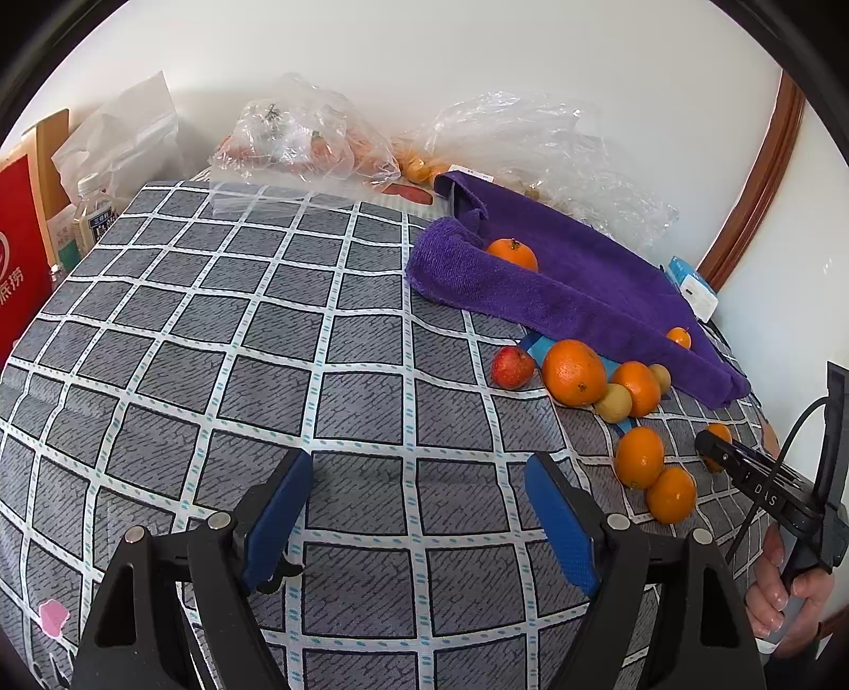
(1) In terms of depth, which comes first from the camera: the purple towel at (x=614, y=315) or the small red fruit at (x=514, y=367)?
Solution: The small red fruit
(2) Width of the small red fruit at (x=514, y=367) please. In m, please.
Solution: 0.022 meters
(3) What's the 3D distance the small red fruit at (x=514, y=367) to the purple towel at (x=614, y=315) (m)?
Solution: 0.105 meters
